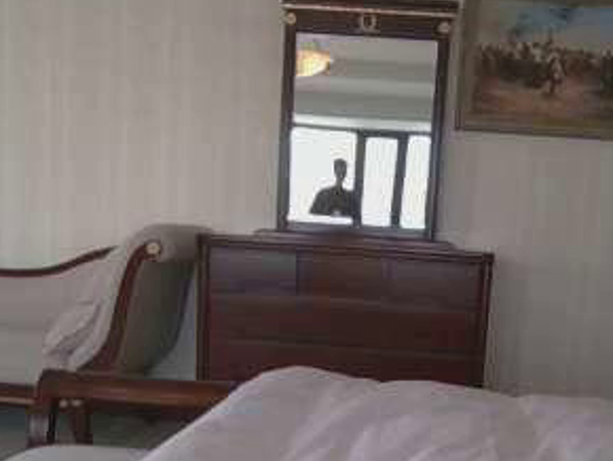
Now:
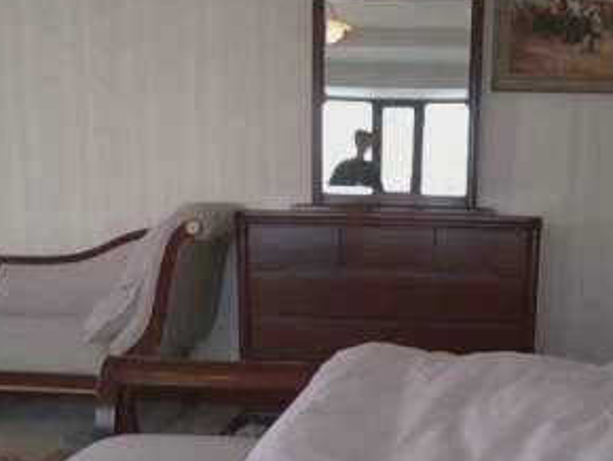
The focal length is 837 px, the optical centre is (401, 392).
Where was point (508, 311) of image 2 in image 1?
[459, 343]
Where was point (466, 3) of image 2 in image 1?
[432, 44]
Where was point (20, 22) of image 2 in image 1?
[0, 41]
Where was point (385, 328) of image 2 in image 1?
[340, 354]
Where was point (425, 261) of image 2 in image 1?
[380, 290]
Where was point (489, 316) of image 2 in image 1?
[440, 346]
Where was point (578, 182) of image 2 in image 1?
[535, 221]
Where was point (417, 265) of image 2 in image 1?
[372, 294]
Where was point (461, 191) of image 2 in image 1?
[420, 224]
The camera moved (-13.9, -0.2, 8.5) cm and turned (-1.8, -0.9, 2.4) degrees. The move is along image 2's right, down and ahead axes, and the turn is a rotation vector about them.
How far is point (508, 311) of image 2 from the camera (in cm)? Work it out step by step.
In image 1: (459, 343)
Lens distortion: small
Without the rotation = (459, 343) rotated by (1.8, 0.9, -2.4) degrees = (470, 314)
Shift in x = 470 − 508 = -38 px
Pixels from centre = 470 − 401 = 69 px
Depth = (focal length × move right − pixels from centre × move ahead) ÷ shift = (837 × (-13.9) − 69 × 8.5) ÷ (-38) = (-11634.3 − 586.5) ÷ (-38) = -12220.8 ÷ (-38) = 321.6 cm
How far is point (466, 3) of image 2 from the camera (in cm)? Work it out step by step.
In image 1: (432, 44)
Lens distortion: small
Without the rotation = (432, 44) rotated by (1.8, 0.9, -2.4) degrees = (430, 11)
Shift in x = 430 − 466 = -36 px
Pixels from centre = 430 − 401 = 29 px
Depth = (focal length × move right − pixels from centre × move ahead) ÷ shift = (837 × (-13.9) − 29 × 8.5) ÷ (-36) = (-11634.3 − 246.5) ÷ (-36) = -11880.8 ÷ (-36) = 330.0 cm
